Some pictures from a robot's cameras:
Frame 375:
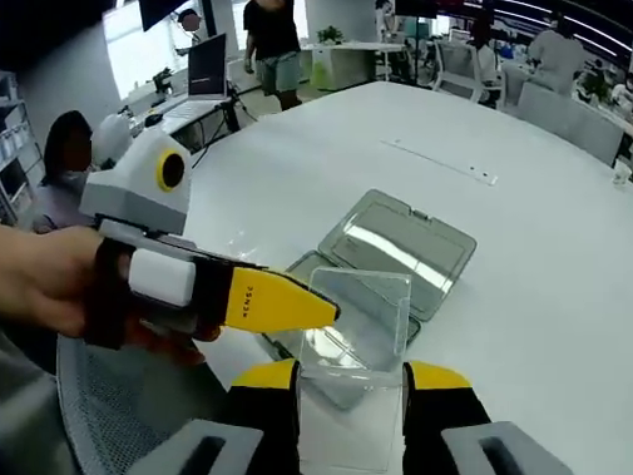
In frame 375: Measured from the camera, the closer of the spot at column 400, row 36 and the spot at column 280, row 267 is the spot at column 280, row 267.
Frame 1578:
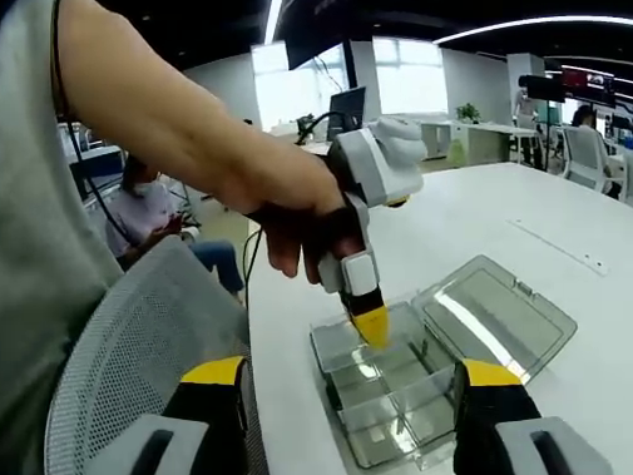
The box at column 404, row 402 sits 0.193 m from the camera.
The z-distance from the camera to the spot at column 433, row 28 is 3.116 m.
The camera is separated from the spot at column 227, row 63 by 3.287 m.
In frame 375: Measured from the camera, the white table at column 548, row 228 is 0.351 m away.
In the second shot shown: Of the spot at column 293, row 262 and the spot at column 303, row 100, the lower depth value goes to the spot at column 293, row 262.
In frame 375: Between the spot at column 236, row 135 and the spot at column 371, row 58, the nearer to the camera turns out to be the spot at column 236, row 135.
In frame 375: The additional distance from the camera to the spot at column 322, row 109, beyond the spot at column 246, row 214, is 0.387 m.
